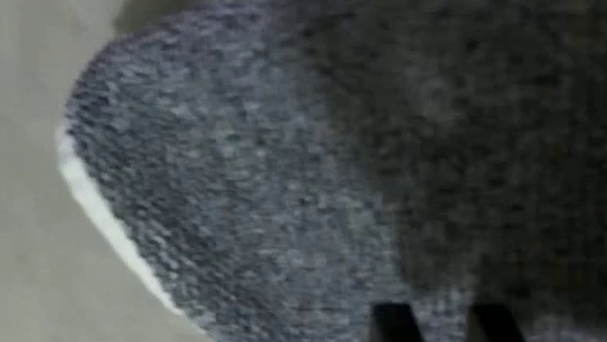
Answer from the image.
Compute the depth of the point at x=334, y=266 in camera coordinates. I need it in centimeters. About 19.6 centimeters.
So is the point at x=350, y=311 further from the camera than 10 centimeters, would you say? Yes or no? Yes
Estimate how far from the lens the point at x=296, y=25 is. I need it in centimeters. It's about 16.8 centimeters away.
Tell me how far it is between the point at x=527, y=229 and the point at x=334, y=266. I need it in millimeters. approx 53 millimeters
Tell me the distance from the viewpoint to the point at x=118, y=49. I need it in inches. I'd say 7.9 inches.
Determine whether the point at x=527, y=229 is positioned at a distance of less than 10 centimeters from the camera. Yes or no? No
